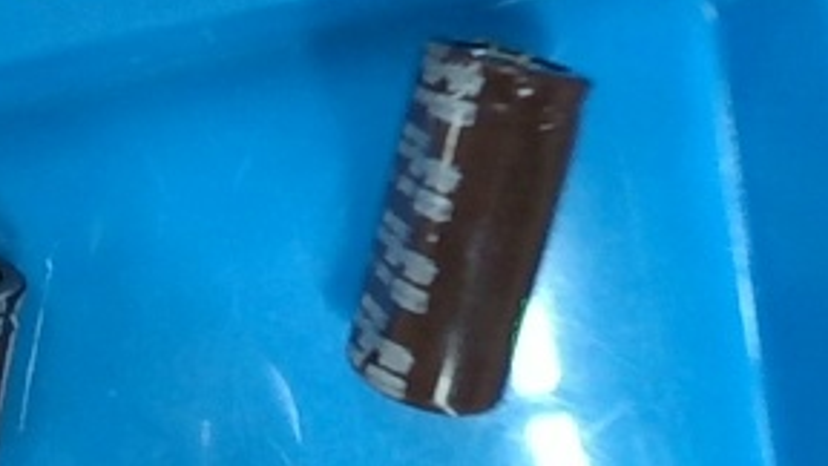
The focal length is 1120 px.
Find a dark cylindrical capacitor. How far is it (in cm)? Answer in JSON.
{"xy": [493, 116], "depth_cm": 18.1}
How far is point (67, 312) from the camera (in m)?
0.215
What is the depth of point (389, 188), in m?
0.202
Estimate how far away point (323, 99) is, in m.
0.208
